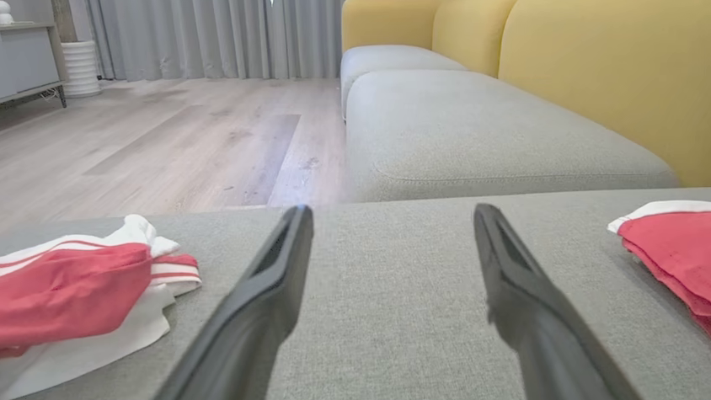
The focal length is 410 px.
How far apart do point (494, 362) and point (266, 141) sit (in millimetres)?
1820

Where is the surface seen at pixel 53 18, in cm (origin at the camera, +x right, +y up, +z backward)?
(-206.2, 124.0, -287.1)

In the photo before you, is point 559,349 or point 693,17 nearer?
point 559,349

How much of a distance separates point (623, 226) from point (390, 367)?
219 millimetres

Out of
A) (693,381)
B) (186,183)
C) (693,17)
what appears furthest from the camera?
(186,183)

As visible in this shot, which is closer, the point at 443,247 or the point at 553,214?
the point at 443,247

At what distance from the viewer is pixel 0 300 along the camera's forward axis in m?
0.23

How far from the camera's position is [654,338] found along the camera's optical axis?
246 mm

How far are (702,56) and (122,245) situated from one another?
89.1 centimetres

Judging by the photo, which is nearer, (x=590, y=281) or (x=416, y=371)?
(x=416, y=371)

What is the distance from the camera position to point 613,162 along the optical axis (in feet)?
2.17

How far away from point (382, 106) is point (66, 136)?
1821 millimetres

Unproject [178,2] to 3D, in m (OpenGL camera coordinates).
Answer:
(-1.445, 1.621, -3.399)

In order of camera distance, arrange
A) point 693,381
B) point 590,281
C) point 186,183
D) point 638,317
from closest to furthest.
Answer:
point 693,381, point 638,317, point 590,281, point 186,183

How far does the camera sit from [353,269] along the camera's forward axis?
330mm

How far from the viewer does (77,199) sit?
140.9 centimetres

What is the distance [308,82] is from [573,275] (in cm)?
336.9

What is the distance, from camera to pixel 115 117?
95.46 inches

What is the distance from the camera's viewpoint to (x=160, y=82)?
3531 millimetres

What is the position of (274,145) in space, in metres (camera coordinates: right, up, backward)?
(-0.366, 0.251, -1.903)

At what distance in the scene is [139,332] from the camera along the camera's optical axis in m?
0.27

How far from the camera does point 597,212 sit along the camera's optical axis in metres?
0.42

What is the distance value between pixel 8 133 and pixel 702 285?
2735 millimetres
